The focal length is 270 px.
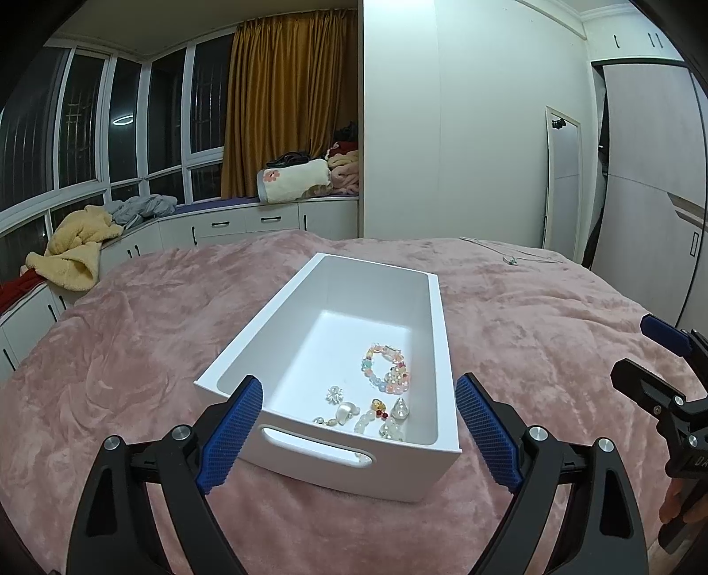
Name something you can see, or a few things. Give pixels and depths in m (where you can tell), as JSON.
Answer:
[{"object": "pastel bead bracelet", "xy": [386, 369]}, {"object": "white rectangular box", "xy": [437, 335], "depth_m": 0.255}]

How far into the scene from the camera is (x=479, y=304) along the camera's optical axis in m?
0.520

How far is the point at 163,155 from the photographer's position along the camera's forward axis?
5.906 ft

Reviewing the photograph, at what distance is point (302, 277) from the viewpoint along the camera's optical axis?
33.2 cm

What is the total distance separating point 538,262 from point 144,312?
3.595ft

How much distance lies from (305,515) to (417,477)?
4.07 inches

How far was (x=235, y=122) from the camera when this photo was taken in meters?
1.615

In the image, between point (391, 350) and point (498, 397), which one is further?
point (391, 350)

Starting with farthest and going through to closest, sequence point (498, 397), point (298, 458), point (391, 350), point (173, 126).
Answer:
1. point (173, 126)
2. point (391, 350)
3. point (498, 397)
4. point (298, 458)

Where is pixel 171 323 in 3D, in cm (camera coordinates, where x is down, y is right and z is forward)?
(3.5, -35.4, 43.3)

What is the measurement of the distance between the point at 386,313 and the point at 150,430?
0.385 metres

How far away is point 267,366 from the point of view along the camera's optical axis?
0.849ft

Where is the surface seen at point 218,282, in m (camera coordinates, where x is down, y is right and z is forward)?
(-0.048, -0.288, 0.515)

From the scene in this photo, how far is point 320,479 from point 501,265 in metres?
0.679

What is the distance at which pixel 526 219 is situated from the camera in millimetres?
1422

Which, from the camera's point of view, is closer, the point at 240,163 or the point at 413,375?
the point at 413,375

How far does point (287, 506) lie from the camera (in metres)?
0.182

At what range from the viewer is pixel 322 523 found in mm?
173
